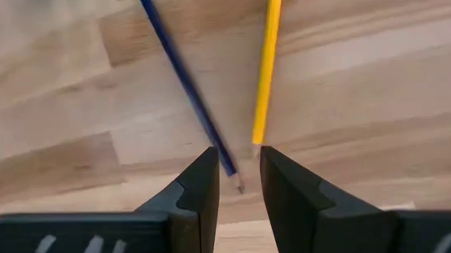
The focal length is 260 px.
1. If the arm slides the dark pencil at pixel x=184, y=80 to the left in the image, does that move it toward or away from the yellow pencil at pixel x=269, y=55? Answer in JSON.
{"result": "away from"}
2. If the column index for the dark pencil at pixel x=184, y=80 were accidentally copied from the yellow pencil at pixel x=269, y=55, would it be too large or too small, with columns numbered left to right? Answer in JSON.
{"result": "too large"}
